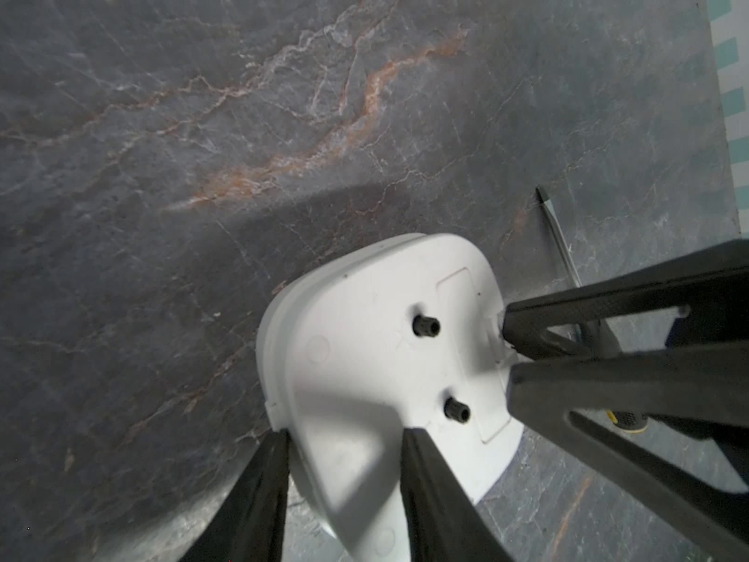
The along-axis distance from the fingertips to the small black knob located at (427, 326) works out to 0.8in.
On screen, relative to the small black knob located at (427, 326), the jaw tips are lower.
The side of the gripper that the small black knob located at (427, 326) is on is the right.
